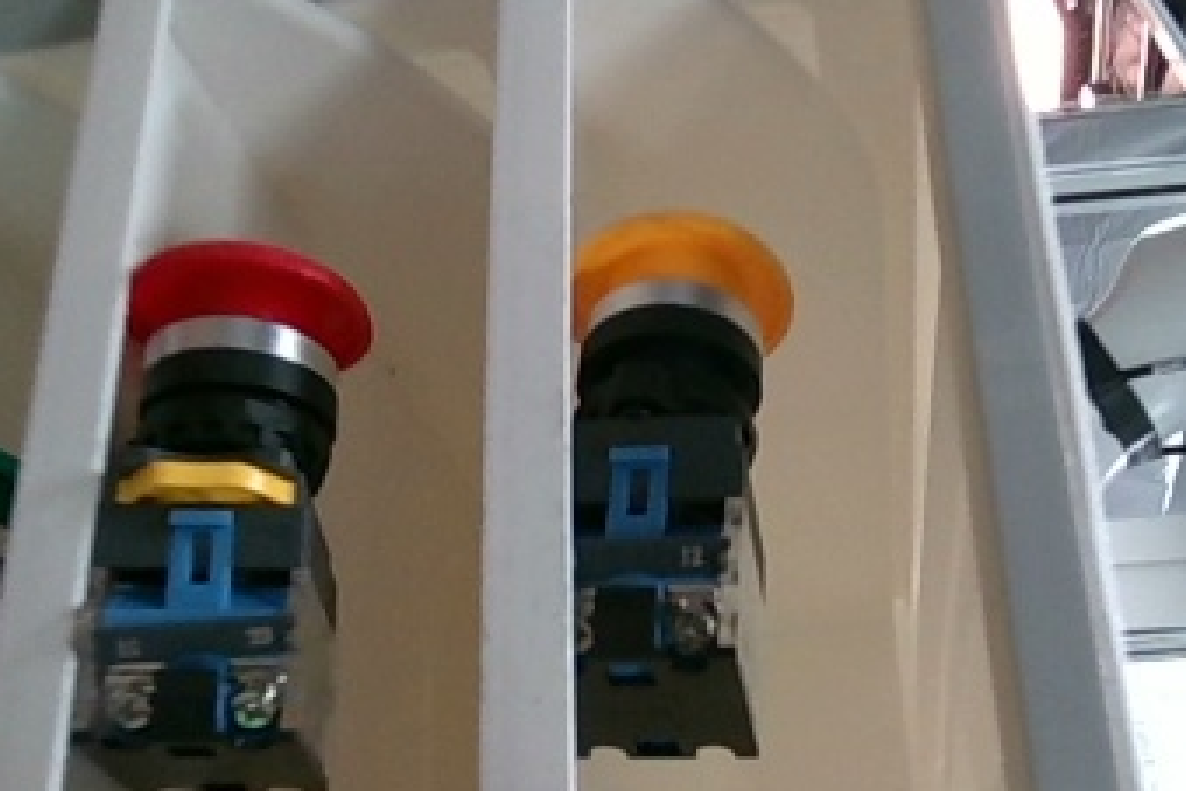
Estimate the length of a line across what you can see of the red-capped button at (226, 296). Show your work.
True size ≈ 3.5 cm
Opposite edges: (130, 285), (370, 314)
Size in pixels = √((370 - 130)² + (314 - 285)²) = 242 px
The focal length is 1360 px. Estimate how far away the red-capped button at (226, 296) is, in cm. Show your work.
Distance from the camera = focal length · true size / size in pixels = 1360 · 3.5 / 242 = 19.7 cm
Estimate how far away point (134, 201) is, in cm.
20.3
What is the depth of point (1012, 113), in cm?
18.1
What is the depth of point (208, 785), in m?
0.191
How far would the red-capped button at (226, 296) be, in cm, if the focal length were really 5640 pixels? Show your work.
Distance from the camera = focal length · true size / size in pixels = 5640 · 3.5 / 242 = 81.6 cm
